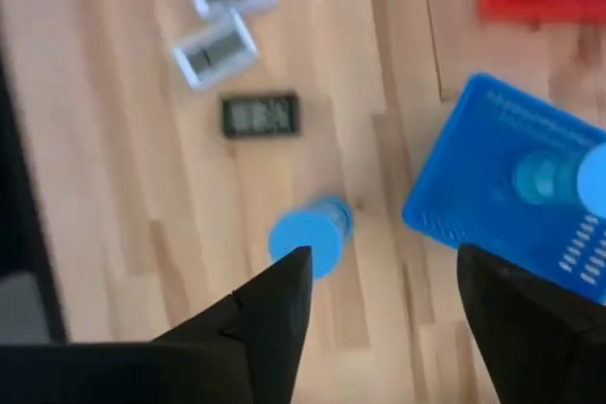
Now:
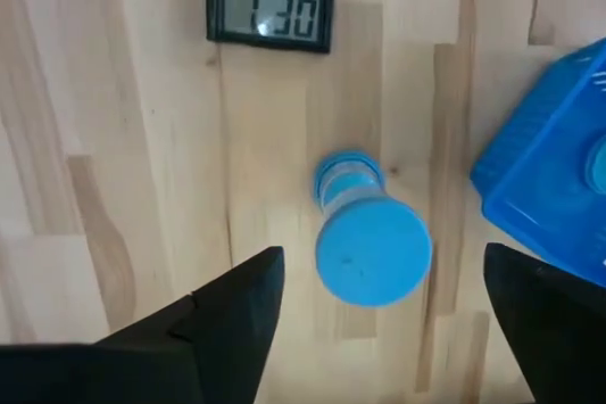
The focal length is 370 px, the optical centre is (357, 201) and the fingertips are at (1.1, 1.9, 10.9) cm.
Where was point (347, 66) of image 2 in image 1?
[314, 141]
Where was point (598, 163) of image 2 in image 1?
[518, 177]
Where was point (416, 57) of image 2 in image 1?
[360, 126]
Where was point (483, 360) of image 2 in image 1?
[473, 369]
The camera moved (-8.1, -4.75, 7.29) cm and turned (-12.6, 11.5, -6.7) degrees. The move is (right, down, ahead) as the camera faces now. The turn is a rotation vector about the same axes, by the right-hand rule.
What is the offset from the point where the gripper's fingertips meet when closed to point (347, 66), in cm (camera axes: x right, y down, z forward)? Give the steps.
Same point in image 1: (314, 141)
Lens distortion: small
Without the rotation = (314, 141) rotated by (12.6, -11.5, 6.7) degrees = (244, 38)
Parallax in x = 244 − 347 = -103 px
Pixels from centre = 244 − 357 = -113 px
Depth = (focal length × move right − pixels from centre × move ahead) ÷ parallax = (370 × (-8.1) − (-113) × 7.29) ÷ (-103) = (-2997 − (-823.77)) ÷ (-103) = -2173.23 ÷ (-103) = 21.1 cm
Right of the camera = (x − centre x) × depth ÷ focal length = (347 − 357) × 21.1 ÷ 370 = -0.6 cm
Down from the camera = (y − centre y) × depth ÷ focal length = (66 − 201) × 21.1 ÷ 370 = -7.7 cm
From the fingertips = (right, down, depth) − fingertips = (-0.6, -7.7, 21.1) − (1.1, 1.9, 10.9) = (-1.7, -9.6, 10.2) cm
Would closing now pinch that exact spot? no
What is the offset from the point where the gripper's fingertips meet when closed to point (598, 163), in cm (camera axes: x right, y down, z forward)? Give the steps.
Same point in image 1: (518, 177)
Lens distortion: small
Without the rotation = (518, 177) rotated by (12.6, -11.5, 6.7) degrees = (446, 111)
Parallax in x = 446 − 598 = -152 px
Pixels from centre = 446 − 357 = 89 px
Depth = (focal length × move right − pixels from centre × move ahead) ÷ parallax = (370 × (-8.1) − 89 × 7.29) ÷ (-152) = (-2997 − 648.81) ÷ (-152) = -3645.81 ÷ (-152) = 24.0 cm
Right of the camera ≈ 15.9 cm
Down from the camera ≈ -2.5 cm
From the fingertips = (right, down, depth) − fingertips = (15.9, -2.5, 24.0) − (1.1, 1.9, 10.9) = (14.8, -4.4, 13.1) cm
Would closing now pinch that exact spot? no
